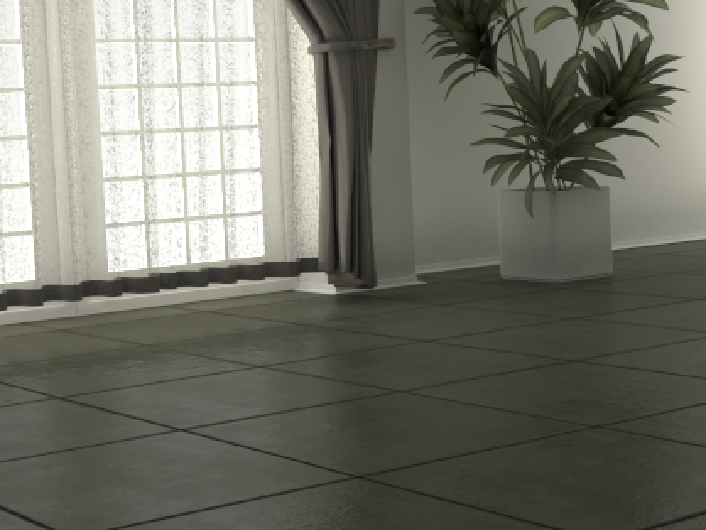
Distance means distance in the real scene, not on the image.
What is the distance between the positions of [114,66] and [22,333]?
38.4 inches

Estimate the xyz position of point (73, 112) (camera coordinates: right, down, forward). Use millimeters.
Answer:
(-934, -511, 4925)

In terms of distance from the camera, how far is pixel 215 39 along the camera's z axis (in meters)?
5.31

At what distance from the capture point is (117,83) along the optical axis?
511 cm

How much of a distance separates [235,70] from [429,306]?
3.66 ft

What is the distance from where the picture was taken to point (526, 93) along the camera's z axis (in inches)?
229

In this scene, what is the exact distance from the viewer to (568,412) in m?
3.26

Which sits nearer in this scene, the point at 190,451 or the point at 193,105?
the point at 190,451

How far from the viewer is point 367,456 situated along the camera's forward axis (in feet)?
9.49

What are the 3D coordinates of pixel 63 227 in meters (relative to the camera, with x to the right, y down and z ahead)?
(-0.97, -0.13, 4.95)

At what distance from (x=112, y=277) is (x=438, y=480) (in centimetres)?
258

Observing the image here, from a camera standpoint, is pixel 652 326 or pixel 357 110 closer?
pixel 652 326

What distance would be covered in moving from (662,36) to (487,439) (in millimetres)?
4685

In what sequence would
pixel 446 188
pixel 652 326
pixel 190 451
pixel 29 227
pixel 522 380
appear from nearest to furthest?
pixel 190 451 < pixel 522 380 < pixel 652 326 < pixel 29 227 < pixel 446 188

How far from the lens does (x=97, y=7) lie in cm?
498

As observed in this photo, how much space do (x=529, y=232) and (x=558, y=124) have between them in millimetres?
438

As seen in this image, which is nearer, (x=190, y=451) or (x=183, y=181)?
(x=190, y=451)

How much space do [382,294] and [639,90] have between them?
1286mm

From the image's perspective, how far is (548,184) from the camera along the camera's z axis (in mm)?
5676

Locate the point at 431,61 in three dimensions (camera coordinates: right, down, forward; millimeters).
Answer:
(332, -870, 6410)

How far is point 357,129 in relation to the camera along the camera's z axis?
17.6 ft

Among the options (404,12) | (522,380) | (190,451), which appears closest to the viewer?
(190,451)

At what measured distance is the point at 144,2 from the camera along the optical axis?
5074 millimetres
